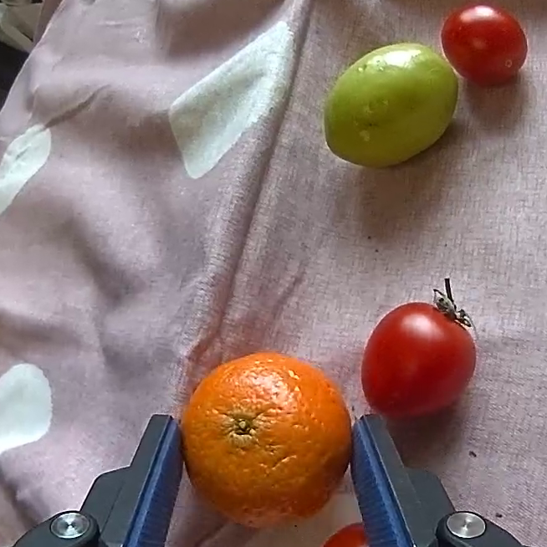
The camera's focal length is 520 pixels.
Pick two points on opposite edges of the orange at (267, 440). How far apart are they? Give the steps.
Physical size ≈ 4.2 cm
Endpoints: (260, 352), (274, 525)
Size in pixels = √((274 − 260)² + (525 − 352)²) = 174 px
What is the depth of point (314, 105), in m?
0.18
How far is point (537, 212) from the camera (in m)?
0.14
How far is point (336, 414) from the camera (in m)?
0.12
